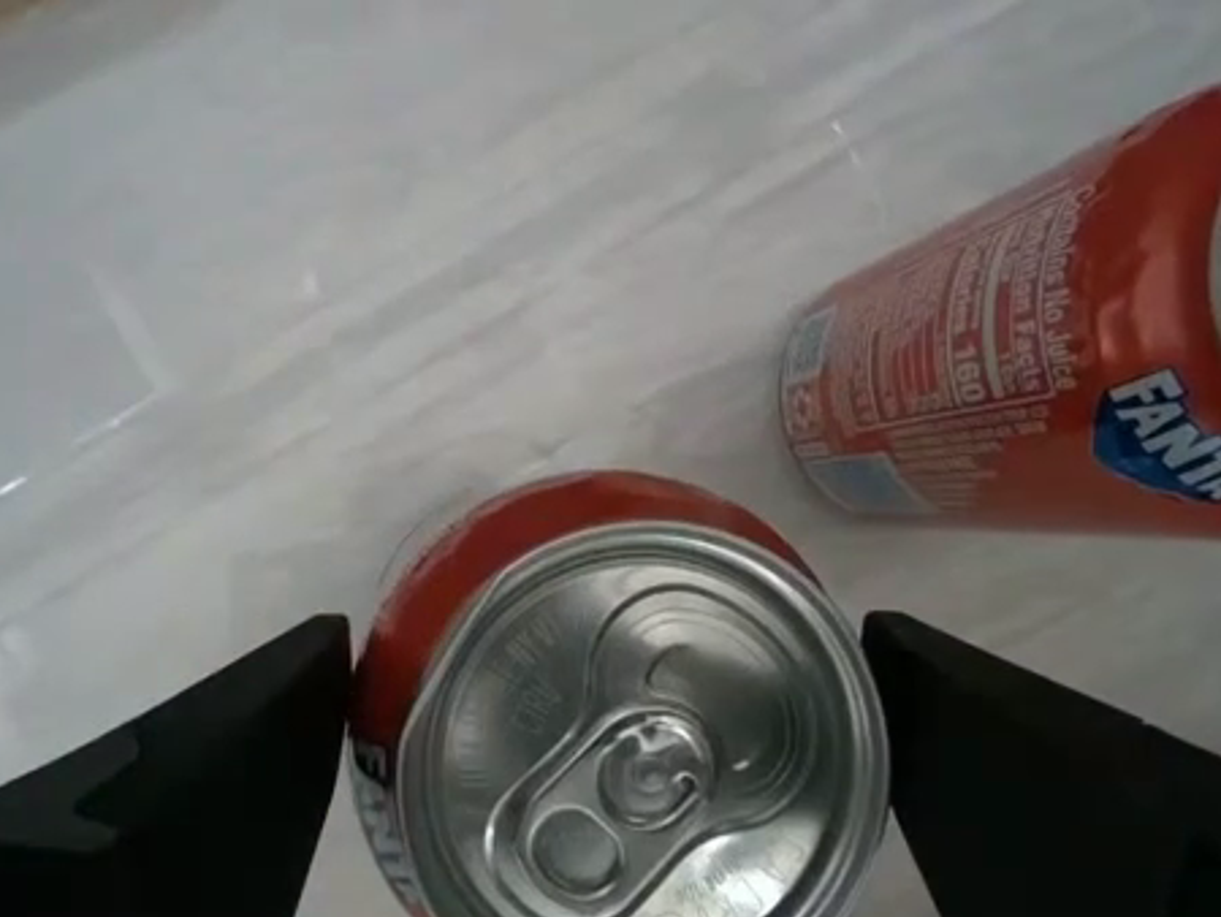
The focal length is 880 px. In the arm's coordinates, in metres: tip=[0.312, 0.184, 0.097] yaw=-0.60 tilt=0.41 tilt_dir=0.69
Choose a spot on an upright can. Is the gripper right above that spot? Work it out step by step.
Upright can: at (619, 747)
Spot straight below the gripper: (593, 649)
Gap right in the image ≈ -0.002 m
Gap up in the image ≈ -0.008 m
Image right, in the arm's axes = (cos(yaw), sin(yaw)) = (cos(-0.60), sin(-0.60)) = (0.825, -0.565)
Image up, in the arm's axes = (-sin(yaw), cos(yaw)) = (0.565, 0.825)
Move = gap right × image right + gap up × image up = -0.002 × (0.825, -0.565) + (-0.008) × (0.565, 0.825) = (-0.006, -0.005) m
Target = tip + move = (0.312, 0.184) + (-0.006, -0.005) = (0.306, 0.179) m
Distance to move = √((-0.006)² + (-0.005)²) = 0.008 m
Lined up (within 0.02 m)? 0.008 < 0.02, so yes
